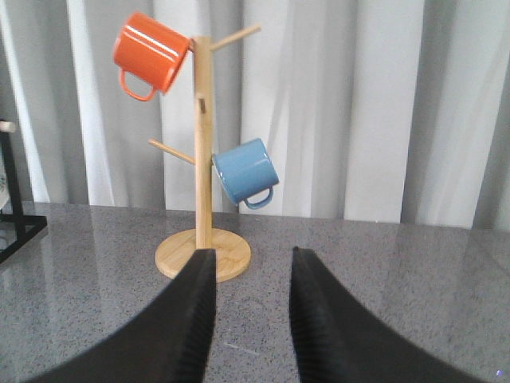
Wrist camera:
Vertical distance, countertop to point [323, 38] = 29.2 cm
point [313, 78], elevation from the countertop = 23.5 cm
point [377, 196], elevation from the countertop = 4.7 cm
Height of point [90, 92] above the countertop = 20.0 cm
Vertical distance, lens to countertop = 30.0 cm
